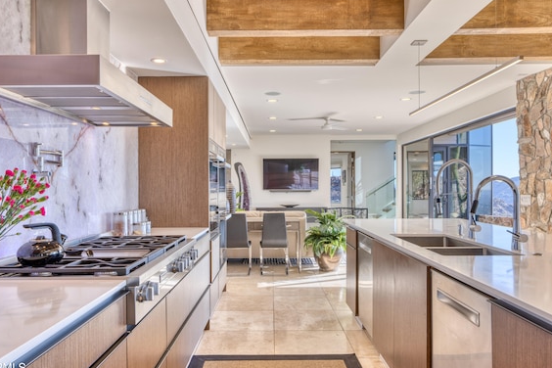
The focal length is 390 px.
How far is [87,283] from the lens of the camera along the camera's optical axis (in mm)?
1367

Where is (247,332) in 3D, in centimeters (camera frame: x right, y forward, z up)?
(-24, 317, -120)

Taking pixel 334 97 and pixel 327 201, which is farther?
pixel 327 201

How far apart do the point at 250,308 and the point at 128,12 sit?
279cm

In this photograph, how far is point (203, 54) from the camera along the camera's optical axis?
292cm

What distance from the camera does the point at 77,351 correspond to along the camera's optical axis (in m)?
1.06

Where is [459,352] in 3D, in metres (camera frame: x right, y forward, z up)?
(0.70, 1.50, -0.64)

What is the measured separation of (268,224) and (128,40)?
3.24m

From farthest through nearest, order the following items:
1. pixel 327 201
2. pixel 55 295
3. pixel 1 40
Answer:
1. pixel 327 201
2. pixel 1 40
3. pixel 55 295

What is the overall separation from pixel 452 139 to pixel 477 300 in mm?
6453

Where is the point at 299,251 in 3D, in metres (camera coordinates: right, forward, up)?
(0.33, 5.62, -0.96)

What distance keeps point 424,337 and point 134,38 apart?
235 centimetres

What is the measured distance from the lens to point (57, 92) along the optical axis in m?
1.64

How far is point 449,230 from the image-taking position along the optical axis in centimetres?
278

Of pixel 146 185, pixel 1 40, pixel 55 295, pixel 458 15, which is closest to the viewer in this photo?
pixel 55 295

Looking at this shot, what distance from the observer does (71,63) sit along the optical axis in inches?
57.7

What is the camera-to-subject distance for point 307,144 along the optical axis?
31.6 feet

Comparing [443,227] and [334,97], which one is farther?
[334,97]

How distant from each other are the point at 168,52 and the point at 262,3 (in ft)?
2.74

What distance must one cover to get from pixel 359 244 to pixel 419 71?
215 cm

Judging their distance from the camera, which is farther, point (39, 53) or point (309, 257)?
point (309, 257)

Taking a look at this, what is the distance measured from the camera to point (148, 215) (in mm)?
3256

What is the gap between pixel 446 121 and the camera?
22.6 feet
